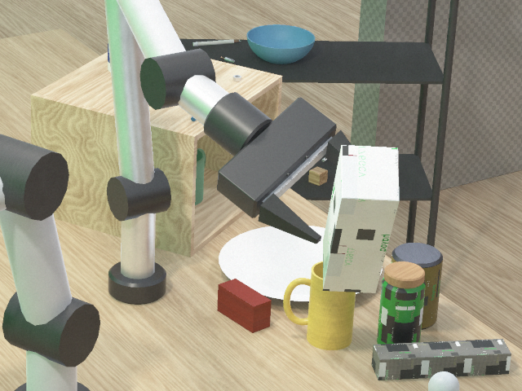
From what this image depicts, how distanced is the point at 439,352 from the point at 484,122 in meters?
2.386

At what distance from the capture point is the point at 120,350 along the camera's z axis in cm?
250.8

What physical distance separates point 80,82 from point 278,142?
77.8 cm

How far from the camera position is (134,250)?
2.606 m

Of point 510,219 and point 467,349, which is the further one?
point 510,219

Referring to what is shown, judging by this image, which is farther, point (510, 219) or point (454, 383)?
point (510, 219)

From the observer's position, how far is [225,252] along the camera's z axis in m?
2.749

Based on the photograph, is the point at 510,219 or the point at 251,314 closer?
the point at 251,314

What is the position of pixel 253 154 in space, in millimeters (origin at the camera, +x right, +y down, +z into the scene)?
(-9, -49, 2139)

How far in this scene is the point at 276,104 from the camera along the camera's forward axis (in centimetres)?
293.5

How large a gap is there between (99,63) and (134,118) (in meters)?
0.419

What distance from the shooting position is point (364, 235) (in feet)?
6.832

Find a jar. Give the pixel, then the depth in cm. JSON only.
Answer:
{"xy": [401, 304], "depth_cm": 249.2}

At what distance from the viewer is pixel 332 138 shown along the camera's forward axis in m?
2.161

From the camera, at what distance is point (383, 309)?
2.512 m

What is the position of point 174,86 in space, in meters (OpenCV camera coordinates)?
(-0.105, -0.133, 2.176)

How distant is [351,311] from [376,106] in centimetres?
209.1

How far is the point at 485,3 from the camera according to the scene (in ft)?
15.191
